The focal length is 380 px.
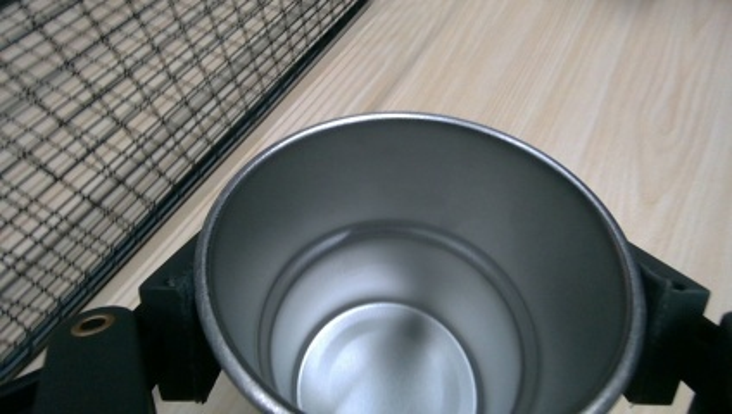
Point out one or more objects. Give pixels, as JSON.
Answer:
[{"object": "empty cup", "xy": [415, 285]}]

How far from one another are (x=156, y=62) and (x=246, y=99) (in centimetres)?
6.6

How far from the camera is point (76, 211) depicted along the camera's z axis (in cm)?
17.7

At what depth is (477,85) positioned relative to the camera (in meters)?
0.224

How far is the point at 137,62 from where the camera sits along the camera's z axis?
22.2 cm

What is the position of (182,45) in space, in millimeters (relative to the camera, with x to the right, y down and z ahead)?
(-116, -102, 234)

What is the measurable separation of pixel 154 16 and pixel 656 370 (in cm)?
29.7

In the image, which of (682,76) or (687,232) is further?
(682,76)

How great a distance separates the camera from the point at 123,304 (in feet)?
0.518

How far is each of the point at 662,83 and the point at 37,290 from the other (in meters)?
0.345

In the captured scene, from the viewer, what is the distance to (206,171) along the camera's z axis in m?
0.185

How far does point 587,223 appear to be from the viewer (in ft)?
0.239

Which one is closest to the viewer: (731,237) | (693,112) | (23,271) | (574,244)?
(574,244)

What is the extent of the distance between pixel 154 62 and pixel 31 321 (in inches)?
6.09

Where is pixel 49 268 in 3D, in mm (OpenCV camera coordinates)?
(-138, 27, 162)

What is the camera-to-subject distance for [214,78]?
22.1 centimetres

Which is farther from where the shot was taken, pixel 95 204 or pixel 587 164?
pixel 587 164

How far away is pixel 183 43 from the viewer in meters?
0.235
